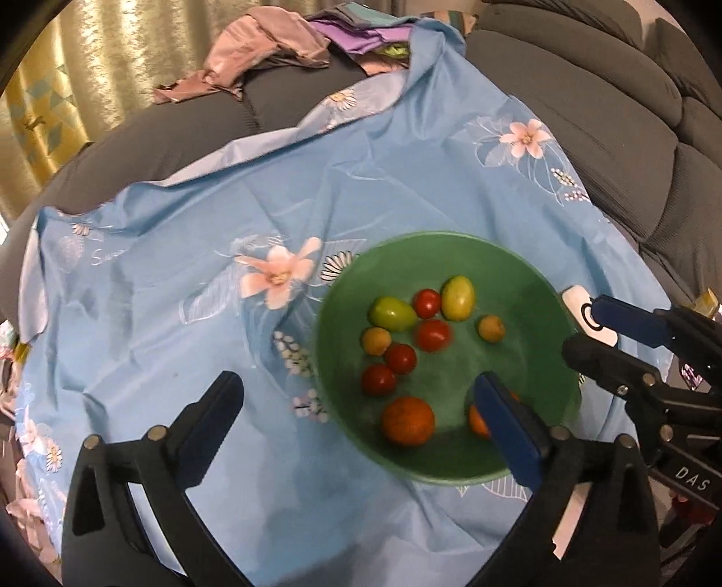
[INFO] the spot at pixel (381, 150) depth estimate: 46 centimeters.
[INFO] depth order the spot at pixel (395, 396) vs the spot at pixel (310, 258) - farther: The spot at pixel (310, 258).
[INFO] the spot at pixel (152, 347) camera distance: 24 centimeters.
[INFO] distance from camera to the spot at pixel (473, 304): 26 centimeters.
